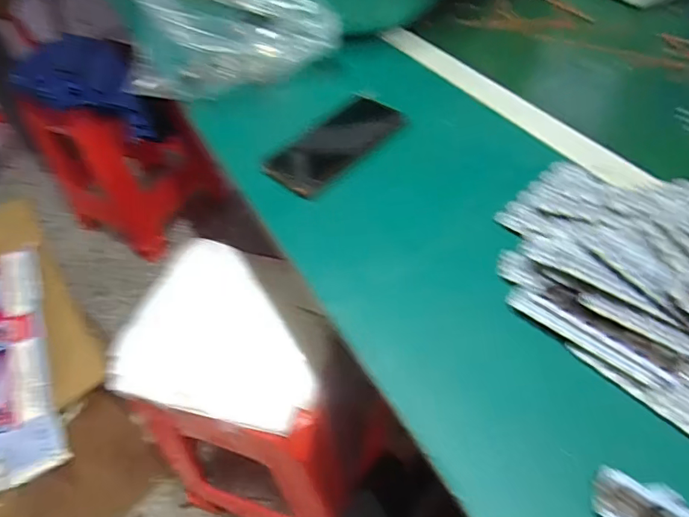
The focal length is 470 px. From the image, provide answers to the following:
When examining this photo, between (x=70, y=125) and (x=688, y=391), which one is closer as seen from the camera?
(x=688, y=391)

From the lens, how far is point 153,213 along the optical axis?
147.9 centimetres

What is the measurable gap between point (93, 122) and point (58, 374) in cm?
79.1

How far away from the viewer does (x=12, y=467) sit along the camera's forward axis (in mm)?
715

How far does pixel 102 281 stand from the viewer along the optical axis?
1.47 meters

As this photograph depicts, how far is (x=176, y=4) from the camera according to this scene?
1.820ft

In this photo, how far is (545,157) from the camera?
0.48 metres

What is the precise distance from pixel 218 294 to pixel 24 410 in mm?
400

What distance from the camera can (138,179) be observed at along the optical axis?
1425 millimetres

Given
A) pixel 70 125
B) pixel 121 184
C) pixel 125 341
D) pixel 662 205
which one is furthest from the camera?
pixel 121 184

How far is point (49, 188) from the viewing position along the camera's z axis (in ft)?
6.48

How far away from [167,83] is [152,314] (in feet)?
1.04

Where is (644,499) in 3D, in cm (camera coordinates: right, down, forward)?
(17.5, 14.1, 28.3)

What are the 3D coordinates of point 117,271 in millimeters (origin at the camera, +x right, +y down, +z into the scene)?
(-741, 41, 1523)

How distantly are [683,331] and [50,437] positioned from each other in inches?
33.00

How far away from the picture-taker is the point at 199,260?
0.70 metres

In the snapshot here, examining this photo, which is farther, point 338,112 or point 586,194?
point 338,112

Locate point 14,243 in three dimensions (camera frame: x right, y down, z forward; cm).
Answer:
(-72.2, -3.4, 101.6)

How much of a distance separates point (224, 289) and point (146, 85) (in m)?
0.30

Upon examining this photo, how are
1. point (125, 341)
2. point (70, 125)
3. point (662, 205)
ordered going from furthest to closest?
1. point (70, 125)
2. point (125, 341)
3. point (662, 205)

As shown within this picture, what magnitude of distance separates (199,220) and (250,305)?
0.98 meters

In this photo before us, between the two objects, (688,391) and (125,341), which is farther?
(125,341)

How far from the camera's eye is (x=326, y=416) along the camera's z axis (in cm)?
59.5
